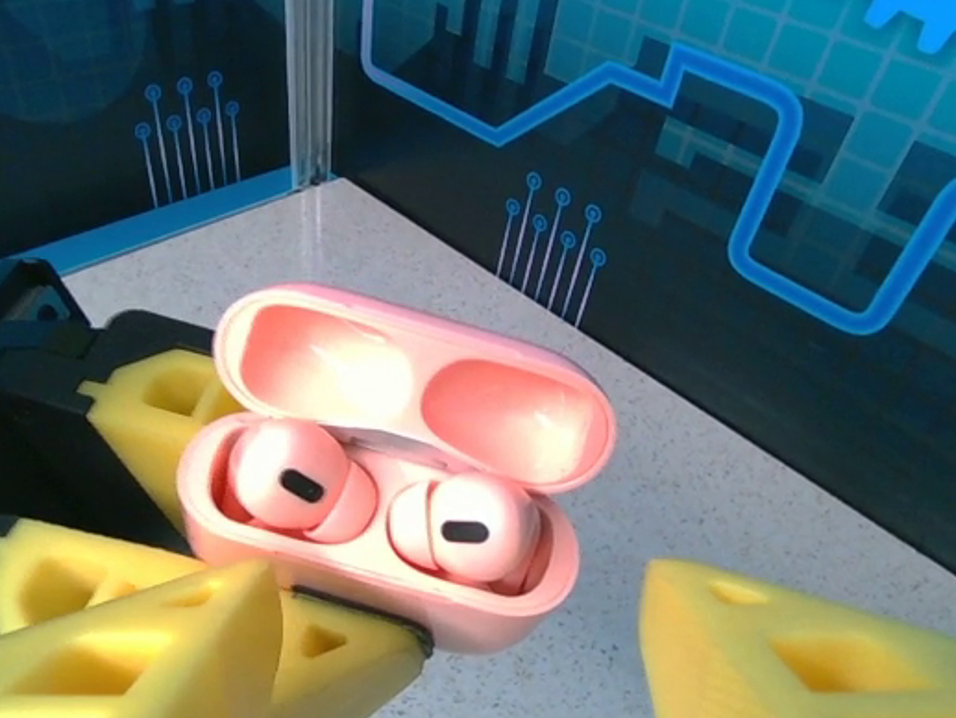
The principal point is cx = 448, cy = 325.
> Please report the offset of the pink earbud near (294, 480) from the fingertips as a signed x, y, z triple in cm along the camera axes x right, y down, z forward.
[-2.3, -1.3, 0.7]
